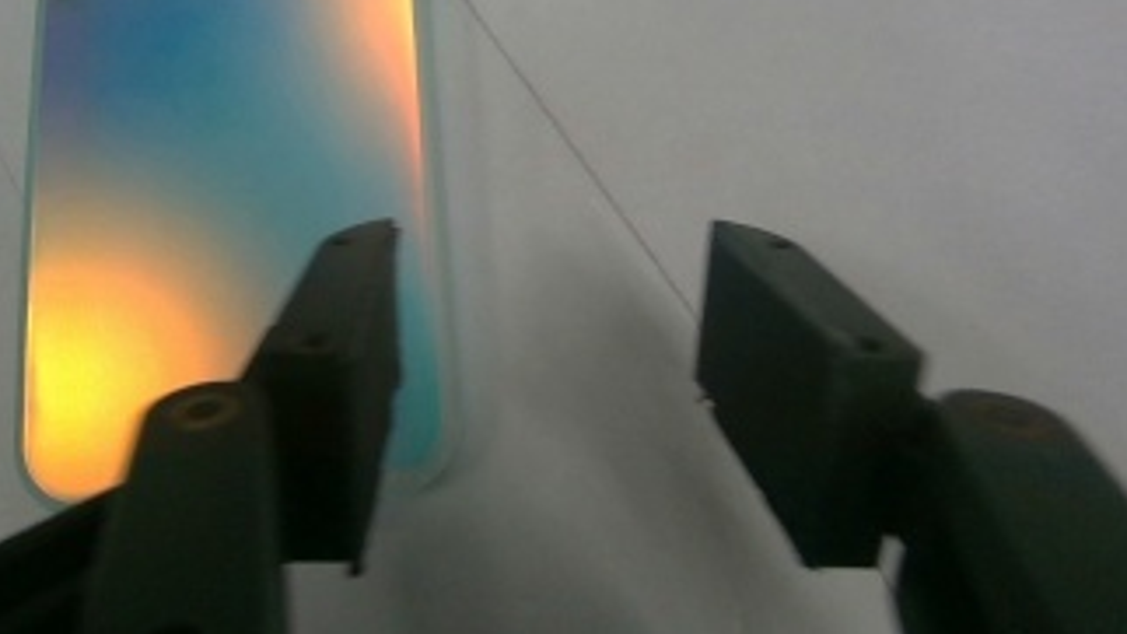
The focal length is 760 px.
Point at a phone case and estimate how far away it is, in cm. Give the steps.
Position in the image: (232, 120)
Edges: (33, 162), (432, 162)
Span in the image = 432 - 33 = 399 px
True span: about 7.7 cm
Distance = focal length * true span / span in the image = 760 * 7.7 / 399 = 14.7 cm
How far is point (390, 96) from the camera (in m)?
0.14
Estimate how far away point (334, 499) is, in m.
0.08
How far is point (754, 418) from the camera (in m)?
0.08
